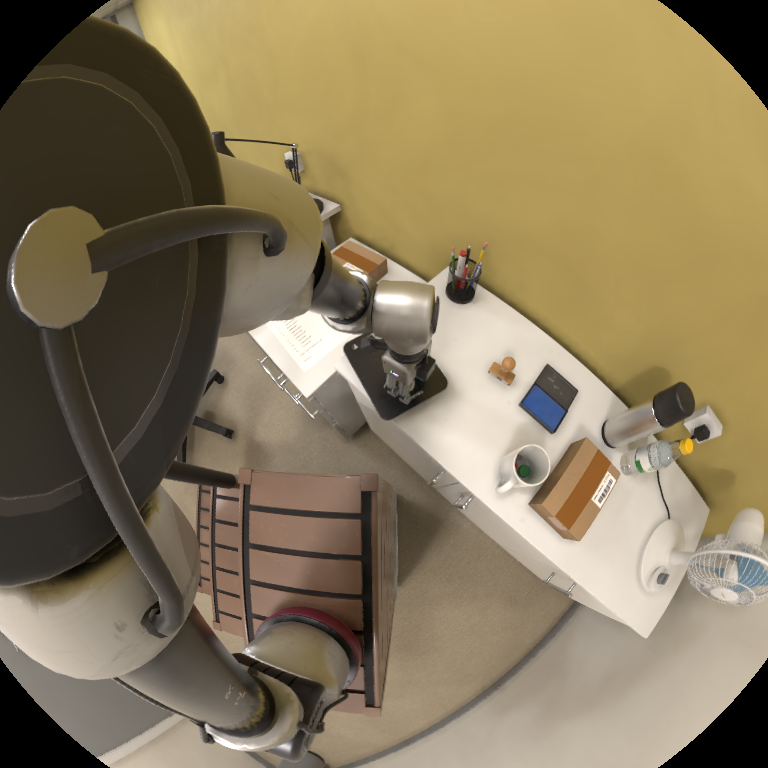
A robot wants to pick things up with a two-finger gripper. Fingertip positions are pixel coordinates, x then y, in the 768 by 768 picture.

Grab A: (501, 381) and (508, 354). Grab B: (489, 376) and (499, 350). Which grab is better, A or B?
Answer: A

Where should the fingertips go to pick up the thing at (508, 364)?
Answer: [[494, 360], [518, 375]]

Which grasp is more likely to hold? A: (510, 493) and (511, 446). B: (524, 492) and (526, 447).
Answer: A

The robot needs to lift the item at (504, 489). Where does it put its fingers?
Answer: [[509, 447], [510, 493]]

